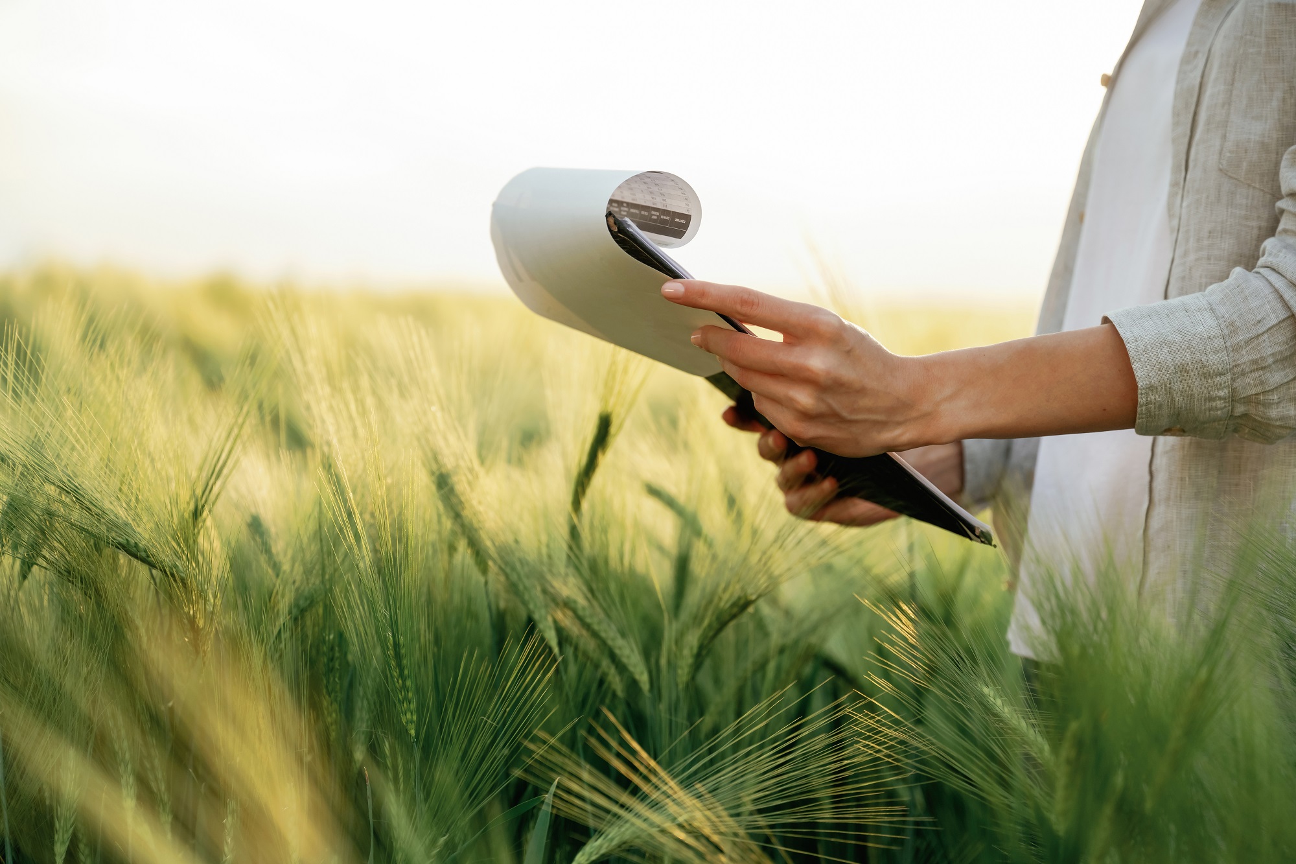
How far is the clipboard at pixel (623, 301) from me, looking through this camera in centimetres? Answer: 65.6 centimeters
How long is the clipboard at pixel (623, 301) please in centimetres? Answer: 35.0 centimeters
